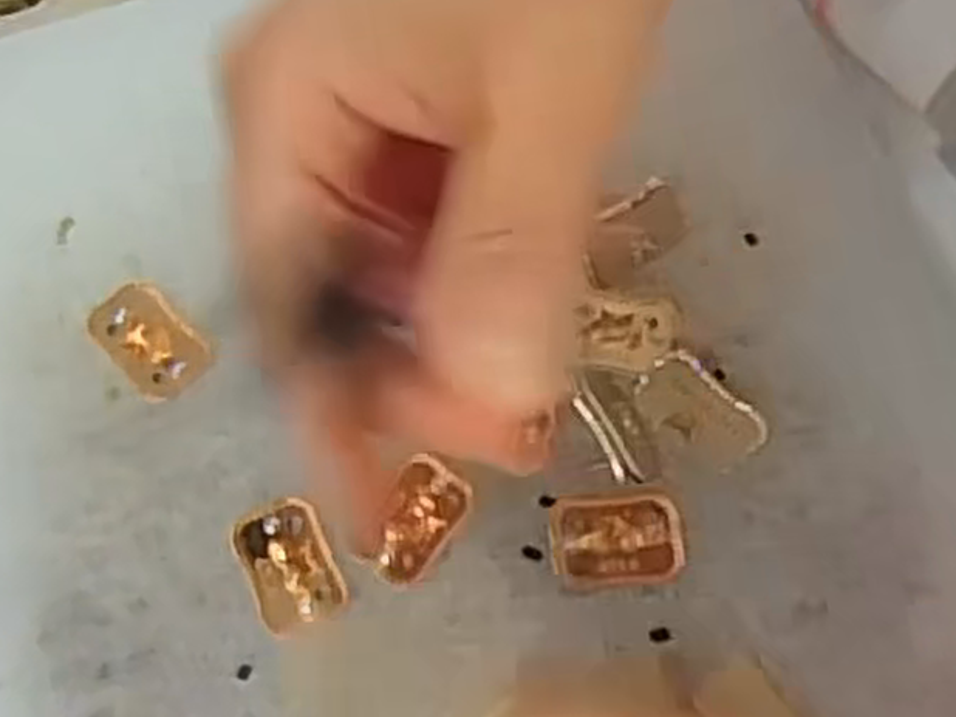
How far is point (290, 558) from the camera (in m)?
0.25
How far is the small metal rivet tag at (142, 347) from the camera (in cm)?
27.1
